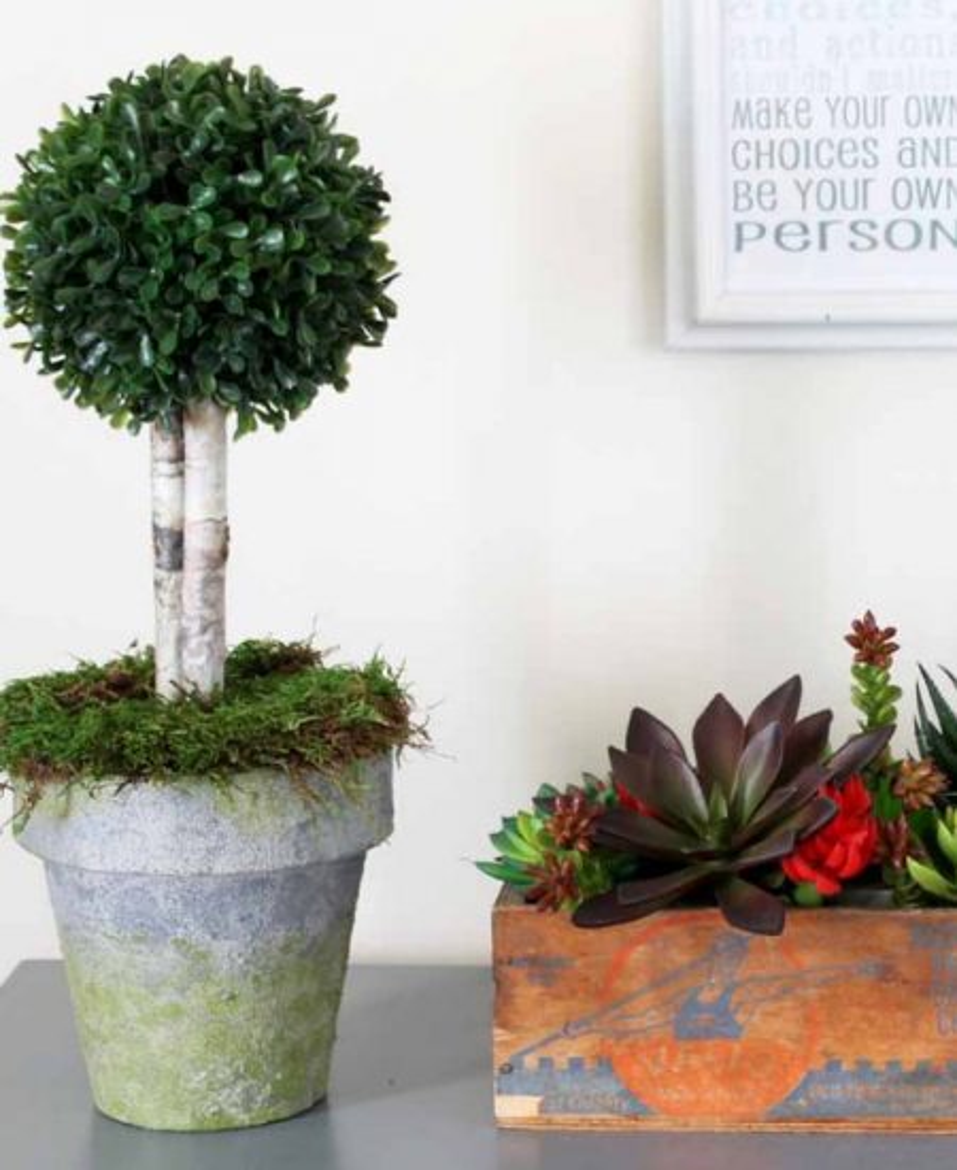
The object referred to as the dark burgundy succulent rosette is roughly 0.5 ft long.
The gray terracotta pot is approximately 0.5 ft in width.
